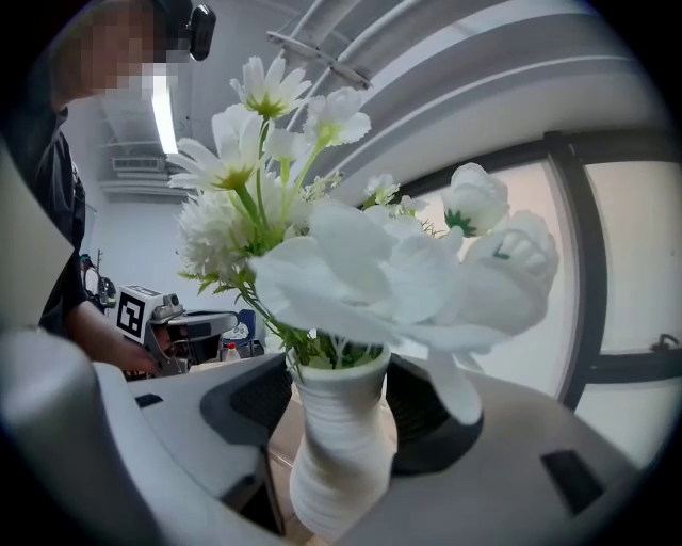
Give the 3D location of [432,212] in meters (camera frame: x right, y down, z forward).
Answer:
(0.483, -0.321, 0.745)

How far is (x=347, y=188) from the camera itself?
0.866 m

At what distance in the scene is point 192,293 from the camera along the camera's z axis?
202.7cm

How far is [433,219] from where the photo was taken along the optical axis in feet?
2.435

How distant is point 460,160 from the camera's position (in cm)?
54.7

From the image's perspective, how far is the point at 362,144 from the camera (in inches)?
27.98

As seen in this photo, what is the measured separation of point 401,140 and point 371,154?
169mm

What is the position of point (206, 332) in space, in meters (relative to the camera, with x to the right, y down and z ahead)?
(-0.196, 0.085, 0.189)

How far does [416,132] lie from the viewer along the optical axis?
1.494ft

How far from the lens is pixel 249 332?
2.076 meters

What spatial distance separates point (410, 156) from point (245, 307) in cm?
295.7

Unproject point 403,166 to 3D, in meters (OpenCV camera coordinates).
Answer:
(0.304, -0.512, 0.657)

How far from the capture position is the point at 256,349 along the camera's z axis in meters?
2.481

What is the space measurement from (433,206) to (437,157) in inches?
9.90

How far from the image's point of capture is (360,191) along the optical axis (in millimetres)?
900
